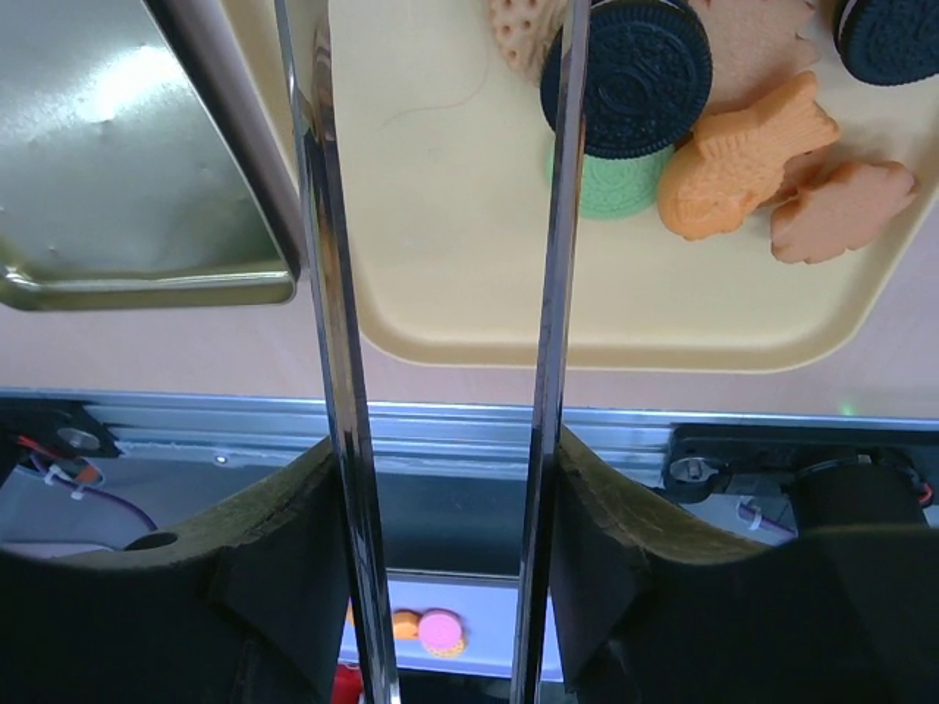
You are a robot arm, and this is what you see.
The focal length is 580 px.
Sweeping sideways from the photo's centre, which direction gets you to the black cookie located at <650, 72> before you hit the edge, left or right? right
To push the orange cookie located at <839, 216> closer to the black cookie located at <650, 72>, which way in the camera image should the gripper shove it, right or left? left
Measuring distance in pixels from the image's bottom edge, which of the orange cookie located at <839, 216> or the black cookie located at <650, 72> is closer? the orange cookie
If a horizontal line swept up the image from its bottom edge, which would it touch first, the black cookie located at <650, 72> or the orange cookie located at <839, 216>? the orange cookie
